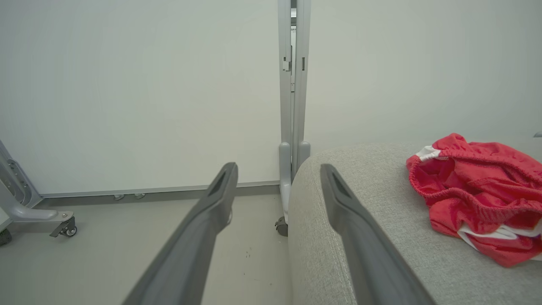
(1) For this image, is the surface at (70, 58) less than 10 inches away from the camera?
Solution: nope
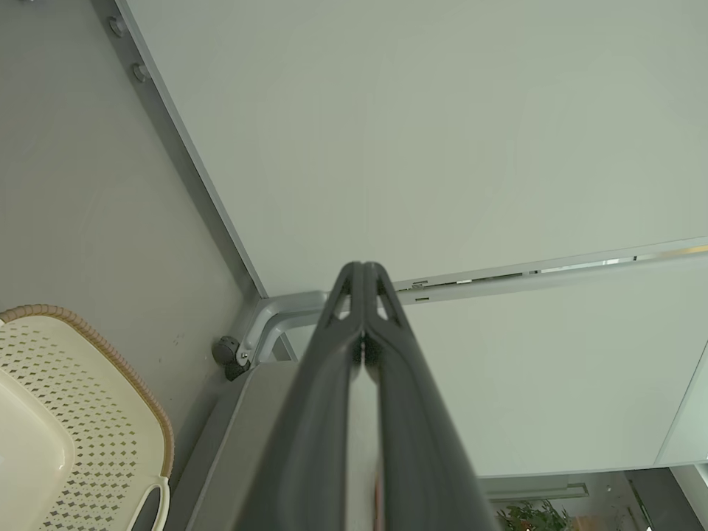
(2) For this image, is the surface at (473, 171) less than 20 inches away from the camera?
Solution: nope
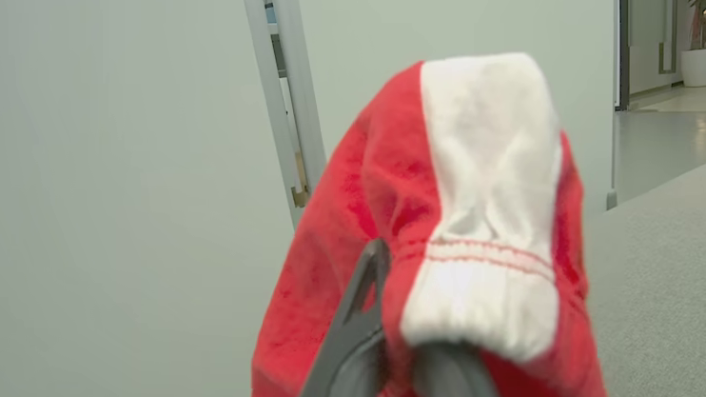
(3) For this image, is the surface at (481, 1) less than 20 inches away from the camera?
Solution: nope
